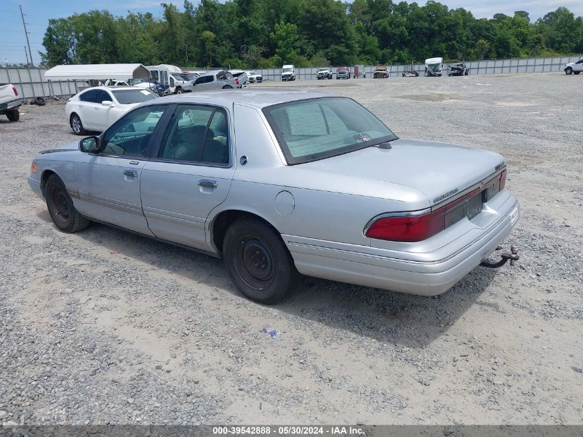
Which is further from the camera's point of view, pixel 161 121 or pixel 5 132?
pixel 5 132

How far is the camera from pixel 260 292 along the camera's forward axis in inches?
162

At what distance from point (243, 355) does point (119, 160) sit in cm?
255

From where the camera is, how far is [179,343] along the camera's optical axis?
3.69 metres

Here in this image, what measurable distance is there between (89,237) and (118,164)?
1.40m

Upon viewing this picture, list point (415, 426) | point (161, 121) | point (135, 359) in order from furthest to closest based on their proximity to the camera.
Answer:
point (161, 121) → point (135, 359) → point (415, 426)

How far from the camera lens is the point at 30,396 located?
3.16 metres

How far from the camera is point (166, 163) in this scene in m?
4.58

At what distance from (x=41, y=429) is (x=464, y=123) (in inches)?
572

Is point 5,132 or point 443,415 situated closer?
point 443,415

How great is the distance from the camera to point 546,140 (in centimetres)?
1167

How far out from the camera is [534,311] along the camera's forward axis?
3.92m

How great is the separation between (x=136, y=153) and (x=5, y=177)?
612cm

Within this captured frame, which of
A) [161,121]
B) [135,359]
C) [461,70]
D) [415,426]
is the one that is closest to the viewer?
[415,426]

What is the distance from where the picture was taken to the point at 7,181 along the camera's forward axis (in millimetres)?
9214

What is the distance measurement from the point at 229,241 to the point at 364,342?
4.48 ft

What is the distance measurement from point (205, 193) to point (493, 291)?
8.30 feet

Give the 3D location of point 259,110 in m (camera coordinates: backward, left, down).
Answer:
(-4.14, 0.26, -0.88)

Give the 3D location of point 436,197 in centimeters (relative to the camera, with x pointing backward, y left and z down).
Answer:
(-330, -94, -14)

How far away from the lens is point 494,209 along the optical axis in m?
4.01

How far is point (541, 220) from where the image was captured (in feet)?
19.4

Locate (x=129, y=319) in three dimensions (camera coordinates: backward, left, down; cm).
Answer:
(-405, 129, 80)

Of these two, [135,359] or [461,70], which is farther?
[461,70]
